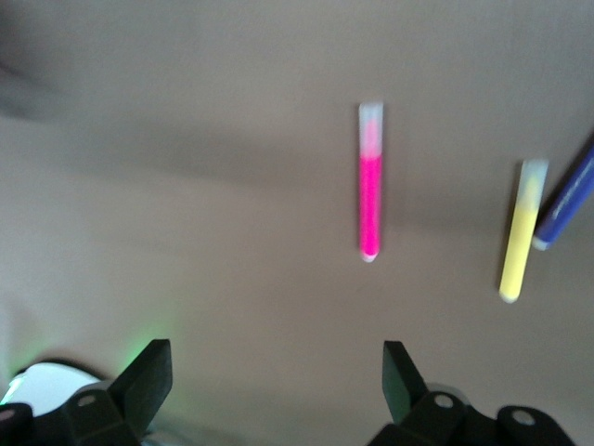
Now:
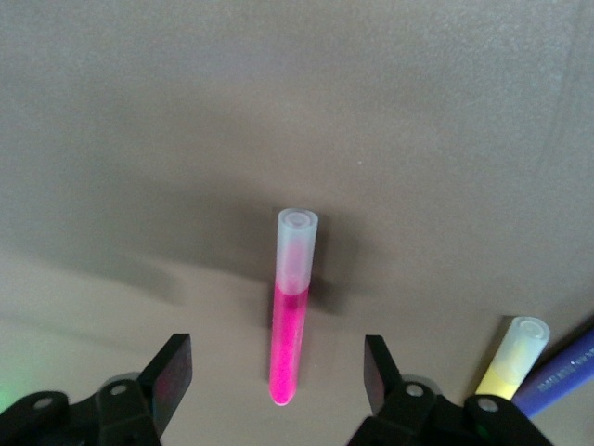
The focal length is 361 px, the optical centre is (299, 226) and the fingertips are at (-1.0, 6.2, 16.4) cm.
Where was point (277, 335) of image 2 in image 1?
[364, 196]
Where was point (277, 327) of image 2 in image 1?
[364, 189]
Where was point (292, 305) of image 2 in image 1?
[372, 167]
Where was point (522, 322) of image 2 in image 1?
[529, 165]
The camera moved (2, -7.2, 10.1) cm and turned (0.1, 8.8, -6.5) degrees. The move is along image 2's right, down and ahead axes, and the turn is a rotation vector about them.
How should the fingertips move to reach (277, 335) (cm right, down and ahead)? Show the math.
Same point in image 1: (364, 196)
Lens distortion: small
Corrected for the turn = (364, 196) rotated by (-0.1, -8.8, 6.5) degrees = (311, 201)
Shift in y = 201 - 335 = -134 px
Pixels from centre = 201 - 226 = -25 px
Depth = (focal length × move down - pixels from centre × move ahead) / shift = (361 × (-7.2) - (-25) × 10.1) / (-134) = (-2599.2 - (-252.5)) / (-134) = -2346.7 / (-134) = 17.5 cm
Right of the camera = (x - centre x) × depth / focal length = (277 - 299) × 17.5 / 361 = -1.1 cm
Down from the camera = (y - centre y) × depth / focal length = (335 - 226) × 17.5 / 361 = 5.3 cm
From the fingertips = (right, down, depth) - fingertips = (-1.1, 5.3, 17.5) - (-1.0, 6.2, 16.4) = (-0.1, -0.9, 1.1) cm
Would the fingertips close on that exact spot? maybe
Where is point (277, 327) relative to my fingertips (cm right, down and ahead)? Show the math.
Same point in image 1: (364, 189)
Lens distortion: small
Corrected for the turn = (364, 189) rotated by (-0.1, -8.8, 6.5) degrees = (312, 195)
Shift in y = 195 - 327 = -132 px
Pixels from centre = 195 - 226 = -31 px
Depth = (focal length × move down - pixels from centre × move ahead) / shift = (361 × (-7.2) - (-31) × 10.1) / (-132) = (-2599.2 - (-313.1)) / (-132) = -2286.1 / (-132) = 17.3 cm
Right of the camera = (x - centre x) × depth / focal length = (277 - 299) × 17.3 / 361 = -1.1 cm
Down from the camera = (y - centre y) × depth / focal length = (327 - 226) × 17.3 / 361 = 4.8 cm
From the fingertips = (right, down, depth) - fingertips = (-1.1, 4.8, 17.3) - (-1.0, 6.2, 16.4) = (-0.1, -1.4, 0.9) cm
Would the fingertips close on that exact spot? maybe
